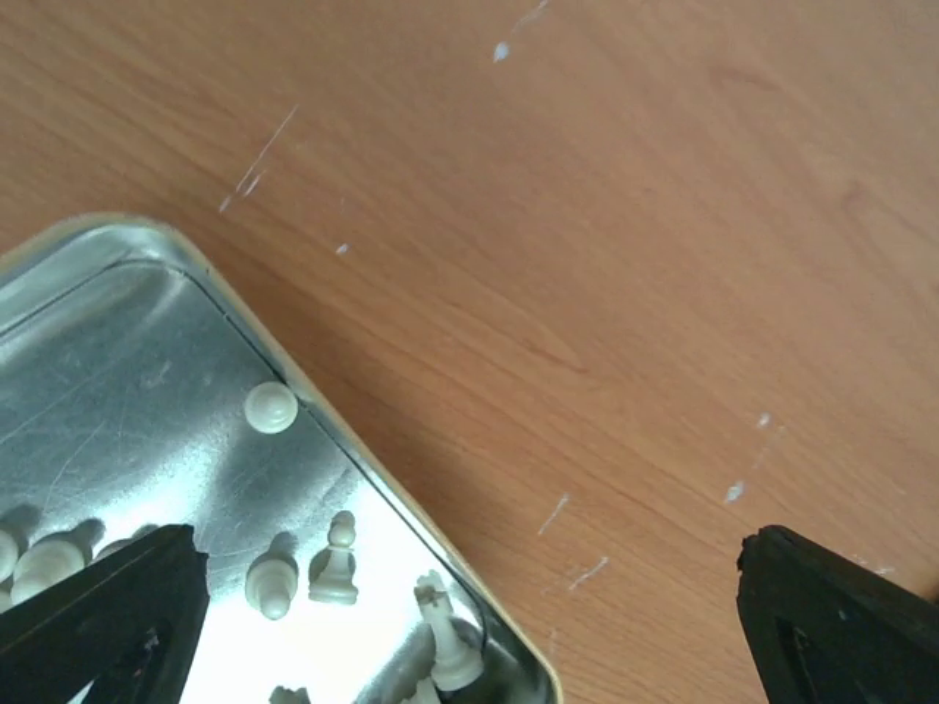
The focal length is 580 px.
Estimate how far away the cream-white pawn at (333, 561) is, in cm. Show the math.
Actual size ≈ 2.8 cm
Opposite edges: (333, 518), (333, 603)
Size in pixels = 603 − 518 = 85 px
Depth = focal length × actual size / size in pixels = 580 × 2.8 / 85 = 19.1 cm
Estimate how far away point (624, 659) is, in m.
0.236
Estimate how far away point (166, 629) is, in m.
0.088
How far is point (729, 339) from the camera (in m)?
0.270
